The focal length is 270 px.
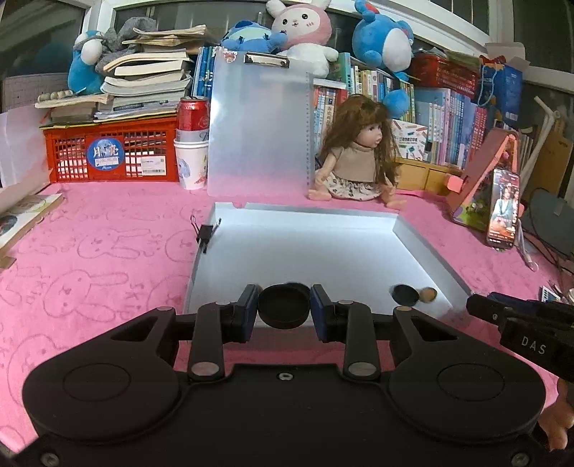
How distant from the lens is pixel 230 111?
498 millimetres

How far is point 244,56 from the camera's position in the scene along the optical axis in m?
0.48

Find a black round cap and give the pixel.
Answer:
(283, 305)

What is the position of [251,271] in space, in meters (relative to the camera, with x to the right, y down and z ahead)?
(-0.038, 0.050, 0.299)

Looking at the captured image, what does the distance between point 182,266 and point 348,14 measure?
80.5cm

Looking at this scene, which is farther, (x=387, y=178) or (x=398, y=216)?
(x=387, y=178)

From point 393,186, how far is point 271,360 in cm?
46.8

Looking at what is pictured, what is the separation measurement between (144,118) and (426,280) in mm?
580

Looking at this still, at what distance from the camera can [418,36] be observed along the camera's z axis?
0.63m

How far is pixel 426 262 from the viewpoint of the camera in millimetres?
339

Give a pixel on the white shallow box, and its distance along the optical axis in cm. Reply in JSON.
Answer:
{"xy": [423, 244], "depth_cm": 35.0}

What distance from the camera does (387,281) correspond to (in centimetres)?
31.0

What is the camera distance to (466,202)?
0.50m

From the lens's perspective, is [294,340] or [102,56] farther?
[102,56]

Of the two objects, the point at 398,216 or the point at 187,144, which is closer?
the point at 398,216

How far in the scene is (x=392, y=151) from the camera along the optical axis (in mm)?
559

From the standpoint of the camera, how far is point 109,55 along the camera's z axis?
0.43m

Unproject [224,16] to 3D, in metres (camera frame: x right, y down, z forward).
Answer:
(-0.183, -0.626, 0.602)

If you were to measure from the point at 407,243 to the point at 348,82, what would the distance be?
420mm

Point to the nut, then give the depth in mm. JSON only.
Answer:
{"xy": [428, 295], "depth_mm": 273}
